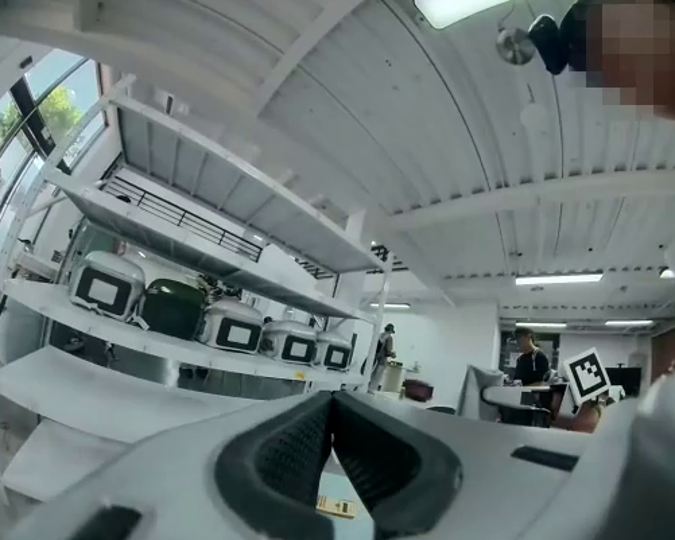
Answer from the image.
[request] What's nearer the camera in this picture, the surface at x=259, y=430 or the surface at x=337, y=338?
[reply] The surface at x=259, y=430
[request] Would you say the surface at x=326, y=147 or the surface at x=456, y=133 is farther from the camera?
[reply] The surface at x=326, y=147
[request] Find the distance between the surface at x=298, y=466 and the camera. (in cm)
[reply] Roughly 6 cm
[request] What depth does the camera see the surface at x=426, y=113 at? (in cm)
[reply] Roughly 133 cm
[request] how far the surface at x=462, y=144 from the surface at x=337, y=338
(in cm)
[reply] Roughly 190 cm
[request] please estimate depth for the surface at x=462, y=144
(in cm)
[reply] Roughly 147 cm
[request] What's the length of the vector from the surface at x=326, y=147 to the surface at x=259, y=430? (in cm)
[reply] Roughly 224 cm
